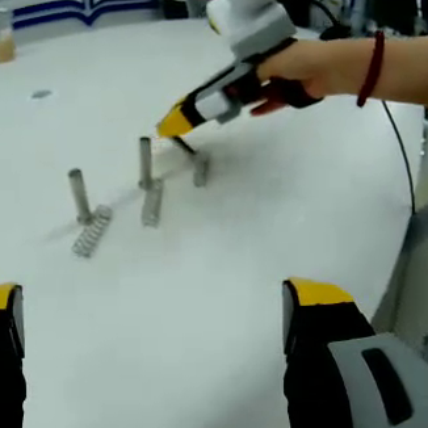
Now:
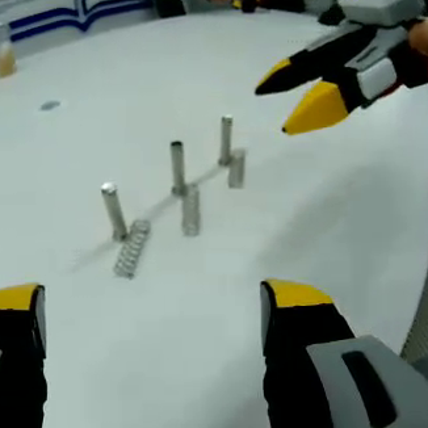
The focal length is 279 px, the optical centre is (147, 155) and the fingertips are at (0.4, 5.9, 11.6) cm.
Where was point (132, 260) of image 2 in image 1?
[91, 243]
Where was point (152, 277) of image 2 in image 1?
[110, 261]
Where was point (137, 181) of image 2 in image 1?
[106, 169]
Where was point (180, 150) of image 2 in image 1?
[148, 145]
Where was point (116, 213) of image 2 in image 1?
[81, 197]
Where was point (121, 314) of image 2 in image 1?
[74, 290]
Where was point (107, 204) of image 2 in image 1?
[72, 187]
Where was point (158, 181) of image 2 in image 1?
[127, 172]
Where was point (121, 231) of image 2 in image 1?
[85, 215]
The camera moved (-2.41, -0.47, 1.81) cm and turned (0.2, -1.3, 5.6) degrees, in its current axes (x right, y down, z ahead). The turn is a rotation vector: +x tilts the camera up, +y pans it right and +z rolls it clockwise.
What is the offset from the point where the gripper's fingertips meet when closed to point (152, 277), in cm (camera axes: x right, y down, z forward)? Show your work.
Match in image 1: (110, 261)
Lens distortion: too large to triangulate
Estimated depth ~ 20.3 cm
Right of the camera ~ 0.4 cm
Down from the camera ~ 9.6 cm
Offset = (right, down, depth) - fingertips = (0.4, 9.6, 20.3) - (0.4, 5.9, 11.6) = (0.0, 3.7, 8.7) cm
Is that point where the fingertips would close? no
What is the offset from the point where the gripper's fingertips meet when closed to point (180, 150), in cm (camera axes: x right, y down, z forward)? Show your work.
Match in image 1: (148, 145)
Lens distortion: small
With the camera's turn undone = (148, 145) rotated by (-0.2, 1.3, -5.6) degrees = (153, 146)
Disparity in x = 153 - 180 = -27 px
Pixels from centre = 153 - 147 = 6 px
Depth = (focal length * move right - pixels from centre * move ahead) / disparity = (279 * (-2.41) - 6 * 1.81) / (-27) = (-672.39 - 10.86) / (-27) = -683.25 / (-27) = 25.3 cm
Right of the camera = (x - centre x) * depth / focal length = (180 - 147) * 25.3 / 279 = 3.0 cm
Down from the camera = (y - centre y) * depth / focal length = (150 - 155) * 25.3 / 279 = -0.5 cm
Offset = (right, down, depth) - fingertips = (3.0, -0.5, 25.3) - (0.4, 5.9, 11.6) = (2.6, -6.4, 13.7) cm
Is that point where the fingertips would close? no
